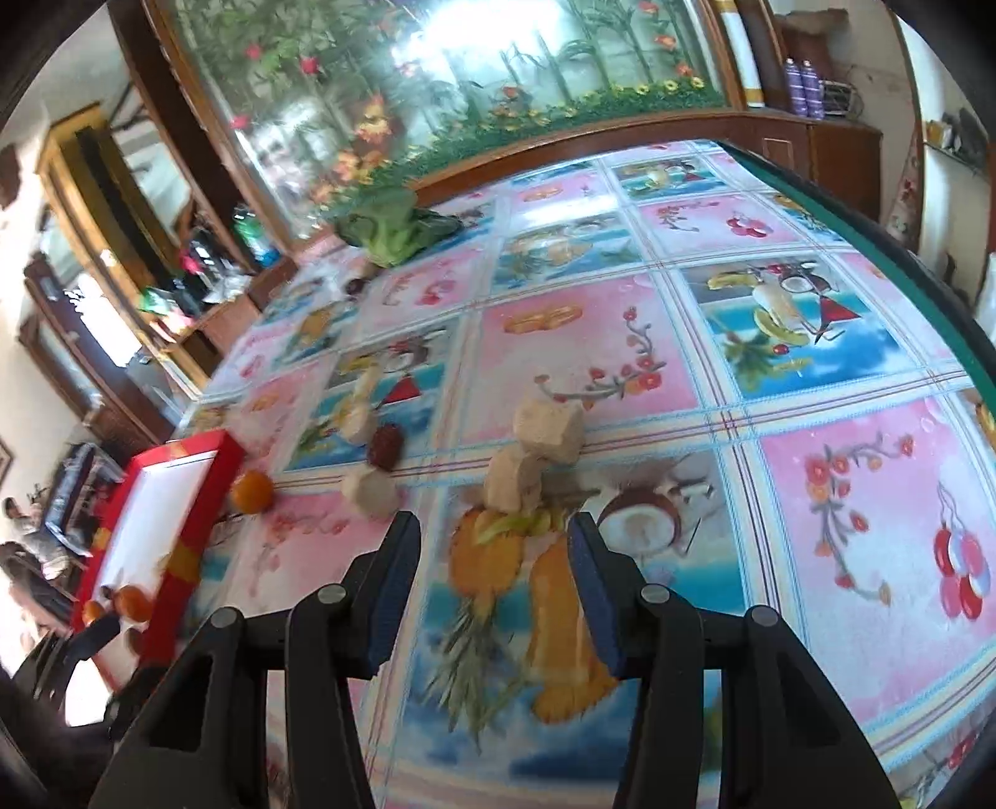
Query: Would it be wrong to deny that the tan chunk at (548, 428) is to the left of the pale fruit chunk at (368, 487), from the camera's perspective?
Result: no
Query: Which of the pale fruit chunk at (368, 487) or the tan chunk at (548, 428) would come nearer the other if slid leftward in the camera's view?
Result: the tan chunk
